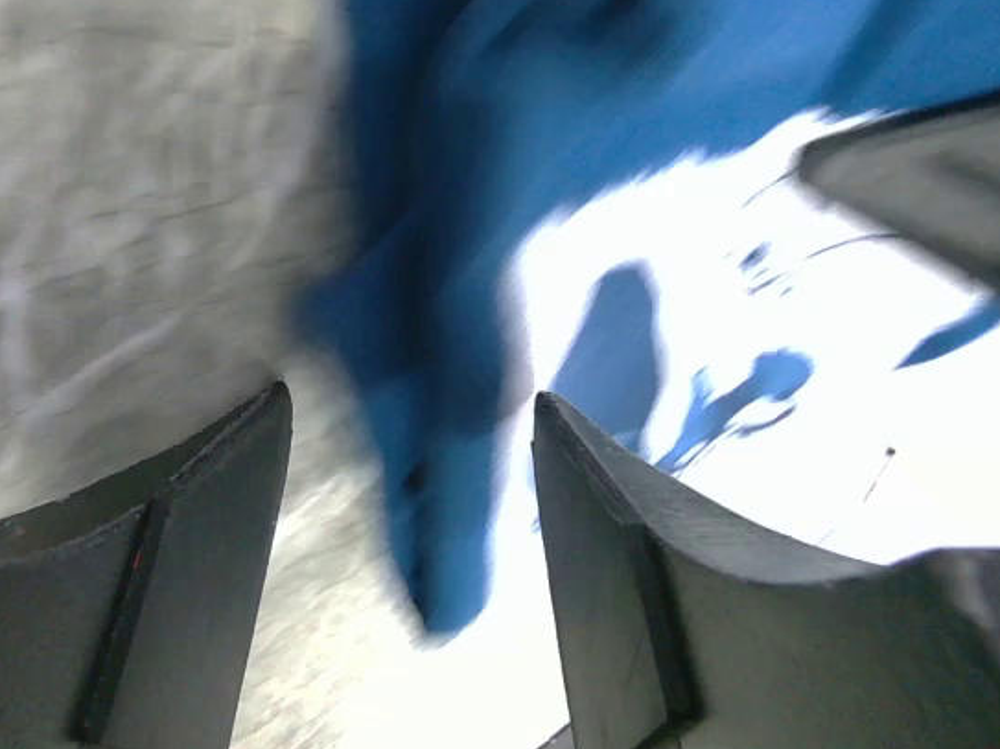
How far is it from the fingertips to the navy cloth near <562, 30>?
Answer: Around 7.8 cm to the navy cloth near <562, 30>.
